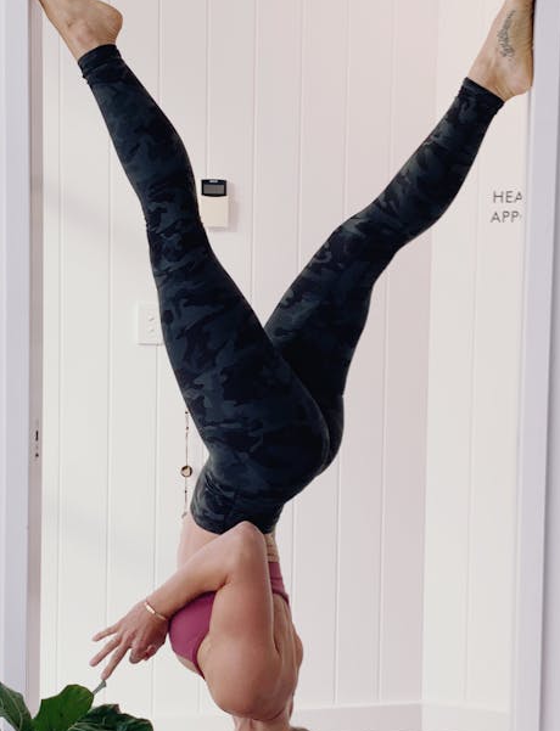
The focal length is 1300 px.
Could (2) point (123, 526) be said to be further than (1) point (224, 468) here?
Yes

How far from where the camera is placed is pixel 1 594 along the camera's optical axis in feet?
7.40

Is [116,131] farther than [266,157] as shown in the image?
No

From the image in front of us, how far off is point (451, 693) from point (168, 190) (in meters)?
1.33

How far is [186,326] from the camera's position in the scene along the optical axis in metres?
2.19

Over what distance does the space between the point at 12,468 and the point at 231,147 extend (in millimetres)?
802

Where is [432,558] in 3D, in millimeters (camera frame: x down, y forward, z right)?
(429, 2863, 338)

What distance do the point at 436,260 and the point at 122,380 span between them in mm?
741

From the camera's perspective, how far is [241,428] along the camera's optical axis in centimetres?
219

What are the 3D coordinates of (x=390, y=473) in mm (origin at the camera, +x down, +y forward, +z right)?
(231, 2756, 234)

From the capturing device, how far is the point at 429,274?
277cm

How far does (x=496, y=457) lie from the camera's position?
9.39ft

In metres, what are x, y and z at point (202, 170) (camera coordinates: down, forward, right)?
(-0.39, 2.58, -0.15)

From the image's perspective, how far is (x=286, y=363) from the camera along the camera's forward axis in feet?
7.35

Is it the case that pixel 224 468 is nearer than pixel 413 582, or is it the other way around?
pixel 224 468

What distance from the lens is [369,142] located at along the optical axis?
2.60 m

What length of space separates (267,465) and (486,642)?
0.89 m

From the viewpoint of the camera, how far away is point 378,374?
2.70 metres

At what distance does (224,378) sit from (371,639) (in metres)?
0.86

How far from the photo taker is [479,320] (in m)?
2.84

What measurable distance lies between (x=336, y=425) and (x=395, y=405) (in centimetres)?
40
